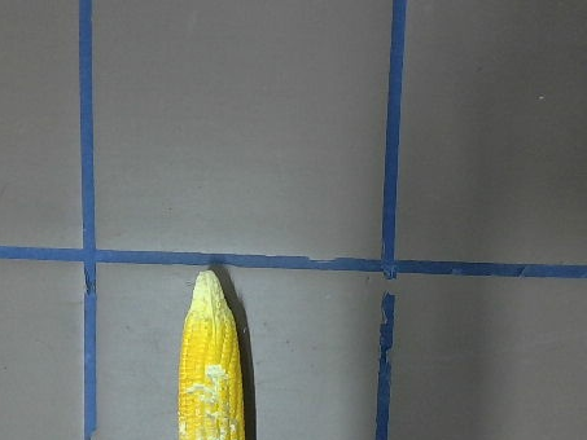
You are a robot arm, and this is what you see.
Query: How far into the scene is the corn seen at [213, 397], counting from the camera?
Result: 0.45 m
Query: i need the depth for the surface at [309, 78]
Result: 0.46 m
Query: Judge whether the surface at [495, 171] lies more than 0.8 m away from the camera.
Result: nope
Query: Could you work out the distance between the corn seen at [213, 397] and the surface at [495, 171]?
Result: 0.28 m
